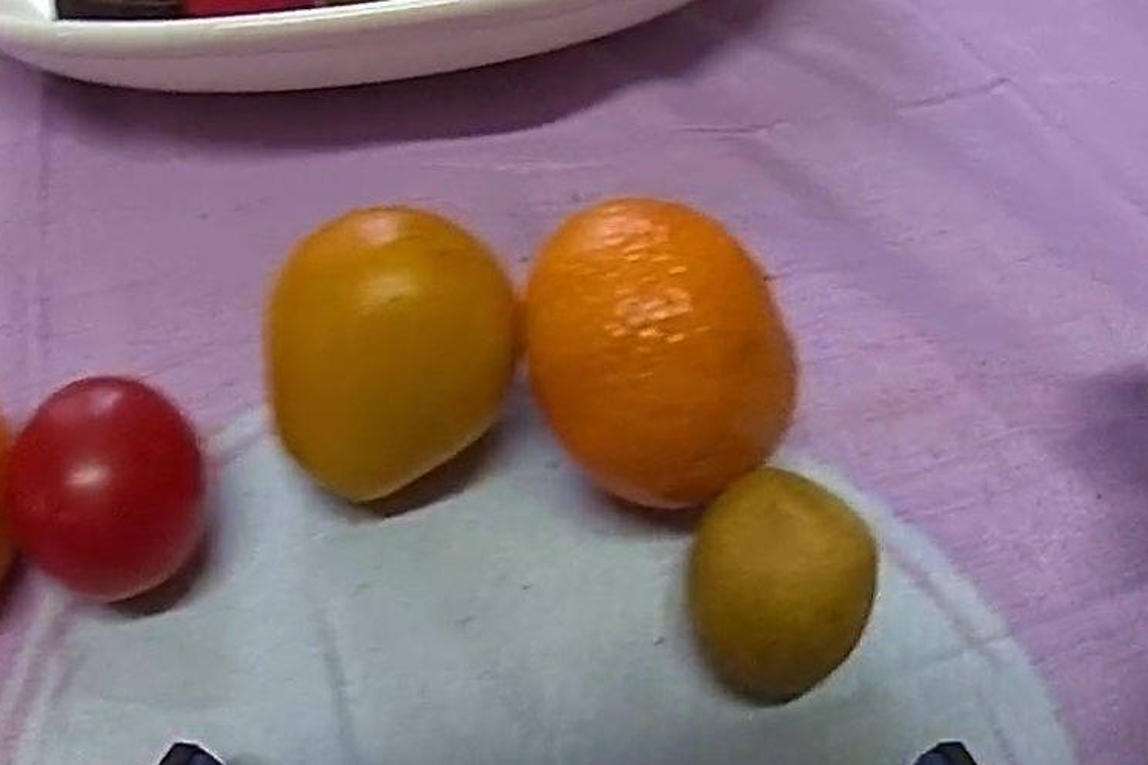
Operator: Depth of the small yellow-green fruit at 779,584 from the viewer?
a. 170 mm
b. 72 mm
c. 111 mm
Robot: c.
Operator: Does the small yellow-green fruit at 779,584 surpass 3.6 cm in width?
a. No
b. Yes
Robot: a.
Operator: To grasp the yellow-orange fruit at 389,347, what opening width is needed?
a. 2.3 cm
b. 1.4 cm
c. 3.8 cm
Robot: c.
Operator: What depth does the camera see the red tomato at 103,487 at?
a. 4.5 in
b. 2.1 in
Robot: a.
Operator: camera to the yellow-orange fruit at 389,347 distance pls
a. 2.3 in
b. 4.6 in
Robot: b.
